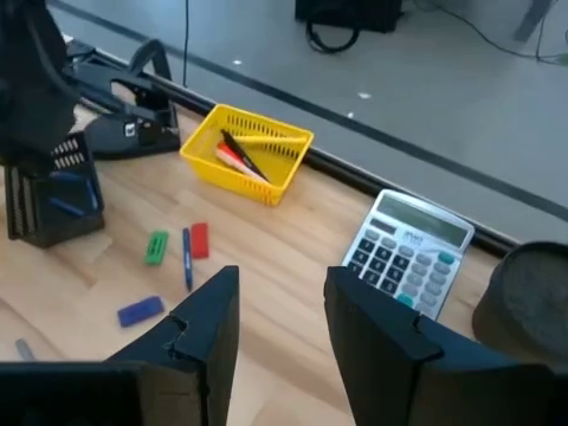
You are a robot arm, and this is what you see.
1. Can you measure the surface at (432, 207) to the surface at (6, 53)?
18 inches.
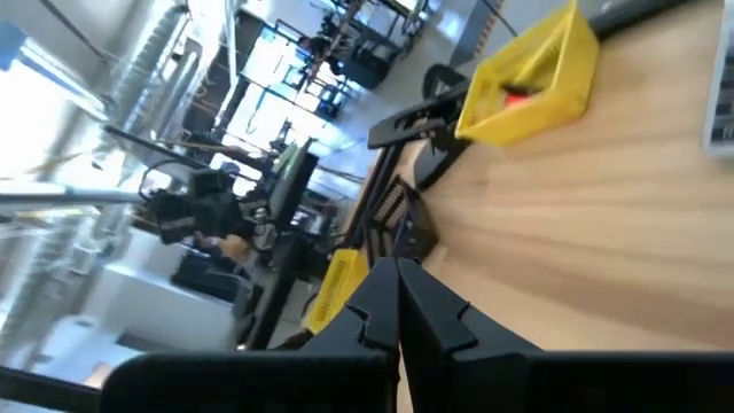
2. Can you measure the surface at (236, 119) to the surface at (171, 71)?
35 inches.
